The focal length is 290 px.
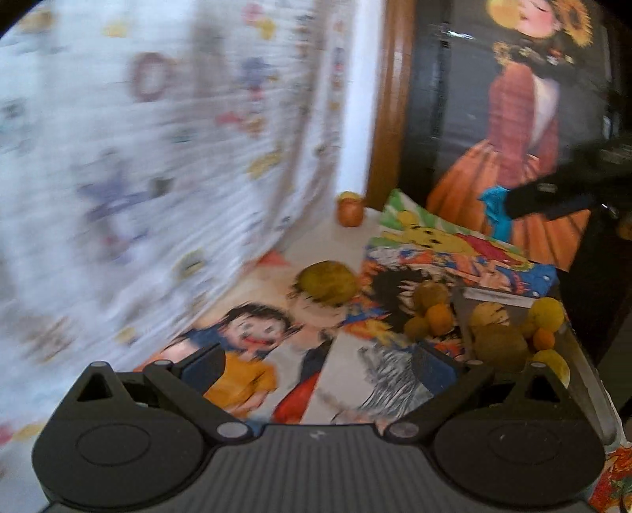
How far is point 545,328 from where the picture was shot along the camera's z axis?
0.30 meters

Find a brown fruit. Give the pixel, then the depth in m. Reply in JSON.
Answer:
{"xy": [431, 294], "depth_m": 0.335}

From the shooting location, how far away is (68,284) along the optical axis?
12.1 cm

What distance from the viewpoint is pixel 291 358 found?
27.3 centimetres

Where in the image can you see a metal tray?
[585,367]

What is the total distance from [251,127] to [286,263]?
0.22m

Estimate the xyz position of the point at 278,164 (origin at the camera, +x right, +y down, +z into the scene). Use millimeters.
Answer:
(-46, -125, 318)

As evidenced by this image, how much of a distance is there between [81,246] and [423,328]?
0.32m

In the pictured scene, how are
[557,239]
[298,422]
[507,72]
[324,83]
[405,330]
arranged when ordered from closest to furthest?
[298,422] < [405,330] < [324,83] < [507,72] < [557,239]

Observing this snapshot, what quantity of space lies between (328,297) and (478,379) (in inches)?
10.45

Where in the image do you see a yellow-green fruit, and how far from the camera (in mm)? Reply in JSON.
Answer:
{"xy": [328, 282], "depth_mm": 336}

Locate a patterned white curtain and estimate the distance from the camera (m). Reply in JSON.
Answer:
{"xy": [158, 158], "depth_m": 0.162}

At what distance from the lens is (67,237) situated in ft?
0.38

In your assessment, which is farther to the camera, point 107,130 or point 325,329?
point 325,329

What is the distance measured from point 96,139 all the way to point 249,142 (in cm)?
15.8

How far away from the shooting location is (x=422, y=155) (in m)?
0.80

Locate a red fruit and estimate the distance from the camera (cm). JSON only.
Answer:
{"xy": [350, 213], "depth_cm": 59.8}

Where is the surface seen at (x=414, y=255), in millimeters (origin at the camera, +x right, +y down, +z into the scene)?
(168, -32, 493)

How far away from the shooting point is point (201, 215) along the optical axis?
22.2 cm

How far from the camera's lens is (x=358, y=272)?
1.459 feet

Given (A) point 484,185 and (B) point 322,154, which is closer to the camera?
(B) point 322,154

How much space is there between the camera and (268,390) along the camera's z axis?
23.3 cm

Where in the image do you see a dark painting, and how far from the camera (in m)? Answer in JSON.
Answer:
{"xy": [525, 118], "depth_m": 0.628}
